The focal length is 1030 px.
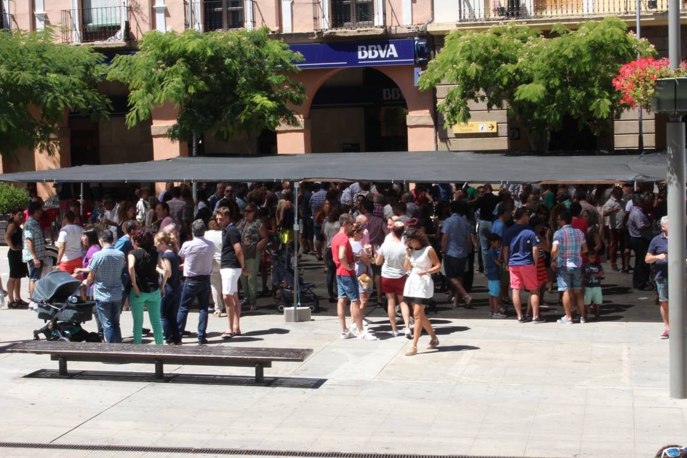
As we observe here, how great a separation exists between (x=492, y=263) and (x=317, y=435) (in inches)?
248

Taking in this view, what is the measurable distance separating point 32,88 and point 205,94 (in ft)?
15.6

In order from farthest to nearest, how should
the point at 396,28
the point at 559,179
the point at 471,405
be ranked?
the point at 396,28, the point at 559,179, the point at 471,405

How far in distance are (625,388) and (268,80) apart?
15.1 m

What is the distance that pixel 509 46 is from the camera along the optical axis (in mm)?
21259

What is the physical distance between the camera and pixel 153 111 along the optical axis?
93.8 feet

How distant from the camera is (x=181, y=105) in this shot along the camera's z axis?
23925 millimetres

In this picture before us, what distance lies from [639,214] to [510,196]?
2.43 metres

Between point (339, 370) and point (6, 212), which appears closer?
point (339, 370)

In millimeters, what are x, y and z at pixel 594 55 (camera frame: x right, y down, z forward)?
(4941, -3415, 20407)

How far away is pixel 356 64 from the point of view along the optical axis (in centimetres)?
2700

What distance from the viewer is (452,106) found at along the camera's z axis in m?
22.4

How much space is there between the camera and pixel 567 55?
2038 cm

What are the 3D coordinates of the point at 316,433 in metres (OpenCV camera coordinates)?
(-0.24, 1.80, 9.03)

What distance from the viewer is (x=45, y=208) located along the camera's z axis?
21547 mm

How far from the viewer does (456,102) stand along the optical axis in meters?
22.3

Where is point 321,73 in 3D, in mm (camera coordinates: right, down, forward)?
(-599, -4157, 27502)

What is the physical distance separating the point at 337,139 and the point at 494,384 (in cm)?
2107

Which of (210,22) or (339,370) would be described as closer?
(339,370)

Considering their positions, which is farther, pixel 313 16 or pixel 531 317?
pixel 313 16

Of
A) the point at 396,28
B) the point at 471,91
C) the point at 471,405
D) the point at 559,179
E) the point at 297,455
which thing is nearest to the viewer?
the point at 297,455

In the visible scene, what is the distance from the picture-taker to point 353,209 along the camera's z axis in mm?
18717

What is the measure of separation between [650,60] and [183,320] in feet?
20.9
